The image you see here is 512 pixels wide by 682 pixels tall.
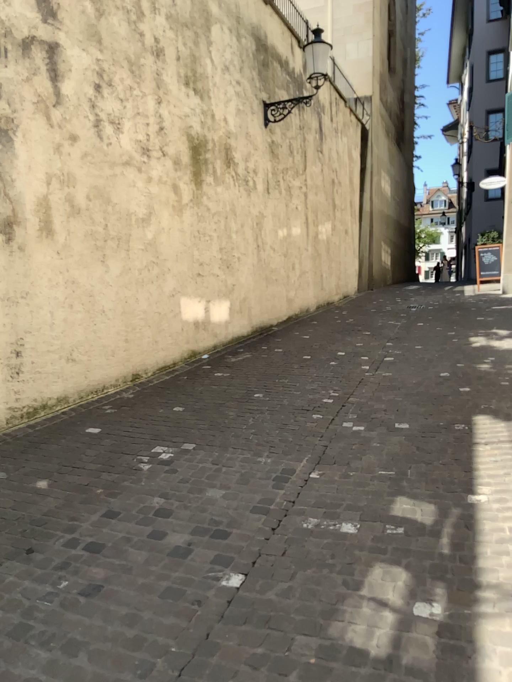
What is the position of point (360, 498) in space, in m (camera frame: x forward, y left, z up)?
(3.31, -0.61, -0.94)

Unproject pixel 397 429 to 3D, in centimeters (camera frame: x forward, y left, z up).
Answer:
(452, -113, -72)

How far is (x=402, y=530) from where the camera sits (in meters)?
2.89

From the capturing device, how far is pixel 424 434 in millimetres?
4336

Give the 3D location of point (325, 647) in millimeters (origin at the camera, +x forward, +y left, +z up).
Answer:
(2086, -253, -1143)

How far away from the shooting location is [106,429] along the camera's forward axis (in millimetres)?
4602

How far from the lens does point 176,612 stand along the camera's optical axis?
7.68 feet

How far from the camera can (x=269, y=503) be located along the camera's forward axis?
3.33 meters

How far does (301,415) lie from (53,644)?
3105 mm

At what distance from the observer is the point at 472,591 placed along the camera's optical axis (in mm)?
2357

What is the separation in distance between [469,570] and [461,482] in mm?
958

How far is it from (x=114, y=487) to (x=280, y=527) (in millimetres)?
1126

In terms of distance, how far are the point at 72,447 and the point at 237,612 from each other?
2275 mm

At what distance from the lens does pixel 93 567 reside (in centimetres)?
265

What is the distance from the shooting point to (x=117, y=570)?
8.64 ft

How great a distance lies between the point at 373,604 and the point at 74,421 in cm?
323

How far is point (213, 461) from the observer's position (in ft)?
13.0

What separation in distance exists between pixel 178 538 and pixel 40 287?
9.62ft
